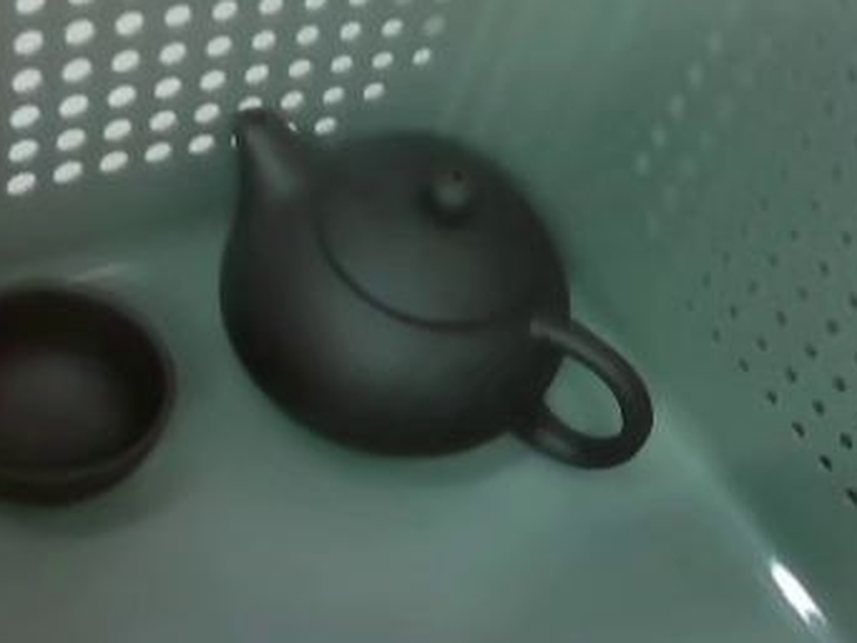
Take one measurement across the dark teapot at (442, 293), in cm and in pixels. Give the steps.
Real size ≈ 6.9 cm
Endpoints: (426, 452), (457, 148)
Size in the image = sqrt((457 - 426)^2 + (452 - 148)^2) = 306 px
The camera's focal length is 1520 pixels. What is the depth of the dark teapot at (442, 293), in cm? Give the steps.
Depth = focal length * real size / size in the image = 1520 * 6.9 / 306 = 34.3 cm
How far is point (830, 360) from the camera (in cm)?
33.9
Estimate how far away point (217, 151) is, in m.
0.34
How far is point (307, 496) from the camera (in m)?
0.34
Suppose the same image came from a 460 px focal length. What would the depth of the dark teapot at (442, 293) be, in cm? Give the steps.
Depth = focal length * real size / size in the image = 460 * 6.9 / 306 = 10.4 cm
